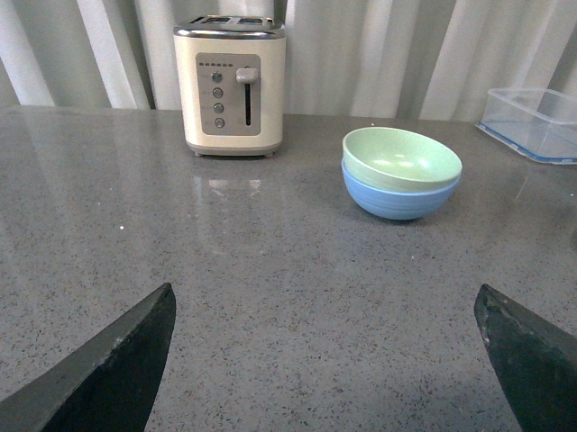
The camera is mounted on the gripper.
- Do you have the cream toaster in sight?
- yes
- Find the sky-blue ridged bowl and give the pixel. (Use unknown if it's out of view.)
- (397, 202)
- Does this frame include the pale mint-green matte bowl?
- yes
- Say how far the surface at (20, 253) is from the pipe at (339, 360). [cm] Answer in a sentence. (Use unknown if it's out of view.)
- unknown
